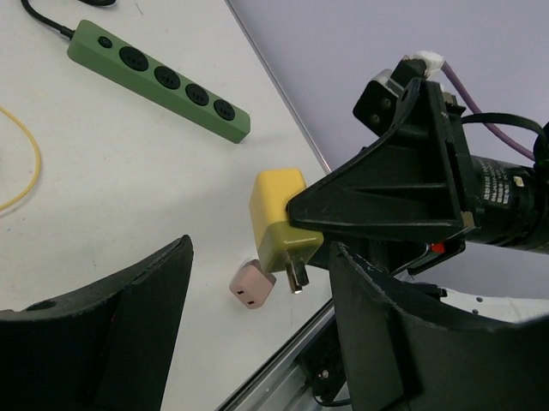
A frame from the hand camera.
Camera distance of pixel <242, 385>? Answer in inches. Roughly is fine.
Somewhere near 14 inches.
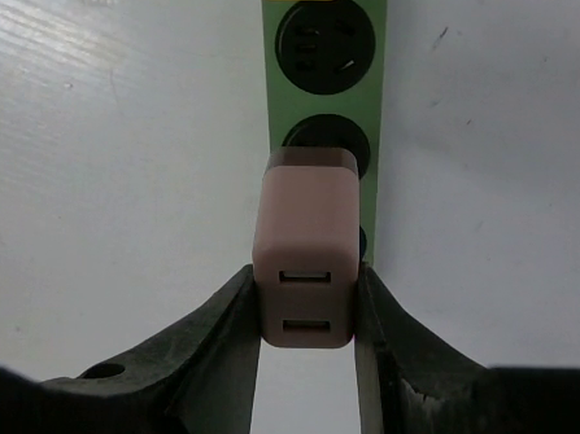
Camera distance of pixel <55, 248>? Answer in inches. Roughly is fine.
Somewhere near 10 inches.
